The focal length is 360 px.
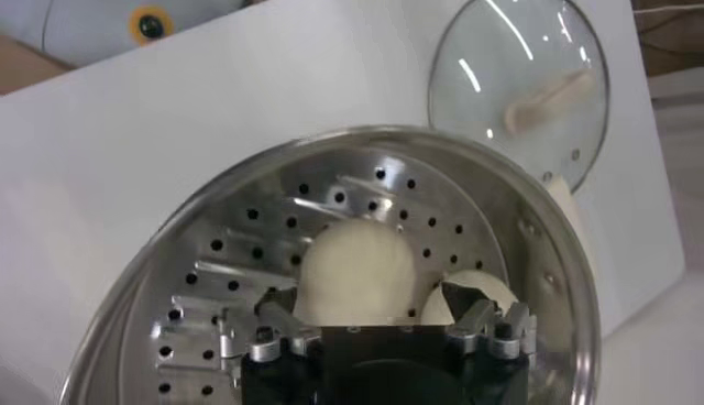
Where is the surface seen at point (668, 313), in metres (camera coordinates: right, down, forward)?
(0.488, 0.161, 0.558)

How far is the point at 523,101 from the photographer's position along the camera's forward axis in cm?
42.9

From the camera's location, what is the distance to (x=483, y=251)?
0.283 metres

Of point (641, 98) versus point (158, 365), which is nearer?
point (158, 365)

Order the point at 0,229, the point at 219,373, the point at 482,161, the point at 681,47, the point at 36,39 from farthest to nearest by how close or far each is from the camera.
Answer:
1. the point at 681,47
2. the point at 36,39
3. the point at 0,229
4. the point at 219,373
5. the point at 482,161

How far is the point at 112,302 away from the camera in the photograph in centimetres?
14.1

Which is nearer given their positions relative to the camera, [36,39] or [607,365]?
[607,365]

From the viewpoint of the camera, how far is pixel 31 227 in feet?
1.000

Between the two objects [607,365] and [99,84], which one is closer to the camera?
[99,84]

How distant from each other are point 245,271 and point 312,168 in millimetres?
76

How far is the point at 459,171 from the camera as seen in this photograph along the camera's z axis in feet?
0.821

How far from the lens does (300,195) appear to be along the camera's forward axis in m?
0.230

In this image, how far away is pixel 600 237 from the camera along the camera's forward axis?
1.727 feet

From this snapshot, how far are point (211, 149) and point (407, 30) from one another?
9.64 inches

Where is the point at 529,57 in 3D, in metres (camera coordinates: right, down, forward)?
(0.220, -0.191, 0.453)

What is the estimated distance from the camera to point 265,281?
228 mm

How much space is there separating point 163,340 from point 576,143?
0.529 meters

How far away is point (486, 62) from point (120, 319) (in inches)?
17.33

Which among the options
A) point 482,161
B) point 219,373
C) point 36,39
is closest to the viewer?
point 482,161

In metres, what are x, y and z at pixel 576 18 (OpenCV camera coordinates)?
(0.295, -0.253, 0.476)

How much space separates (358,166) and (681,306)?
62.8 cm

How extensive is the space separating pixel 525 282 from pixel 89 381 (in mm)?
272

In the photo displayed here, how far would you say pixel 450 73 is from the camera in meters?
0.419
